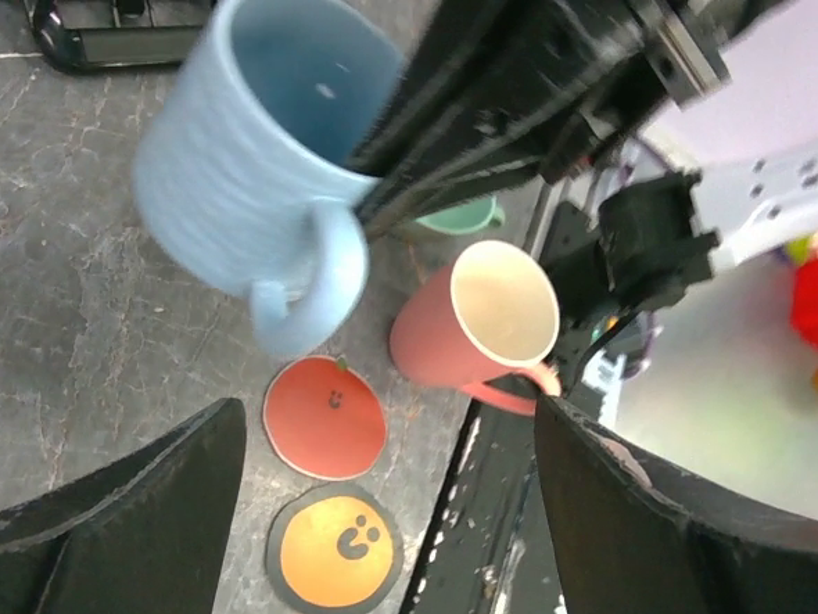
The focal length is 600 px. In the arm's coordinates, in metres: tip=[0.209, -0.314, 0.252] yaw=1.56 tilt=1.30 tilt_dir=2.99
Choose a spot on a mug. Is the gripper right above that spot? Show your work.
Mug: pixel (244, 187)
Going straight down, the gripper lands at: (198, 506)
Offset right in the image ≈ -0.032 m (as if seen from straight overhead; perspective puts the point's pixel right of the landing spot)
Offset up in the image ≈ 0.084 m
Image right, in the arm's axes = (cos(yaw), sin(yaw)) = (cos(1.56), sin(1.56)) = (0.011, 1.000)
Image up, in the arm's axes = (-sin(yaw), cos(yaw)) = (-1.000, 0.011)
Move = offset right × image right + offset up × image up = -0.032 × (0.011, 1.000) + 0.084 × (-1.000, 0.011) = (-0.084, -0.031) m
Goal = tip + move = (0.209, -0.314) + (-0.084, -0.031) = (0.125, -0.345) m
Length of the move = √((-0.084)² + (-0.031)²) = 0.090 m
Lined up (within 0.02 m)? 0.090 ≥ 0.02, so no
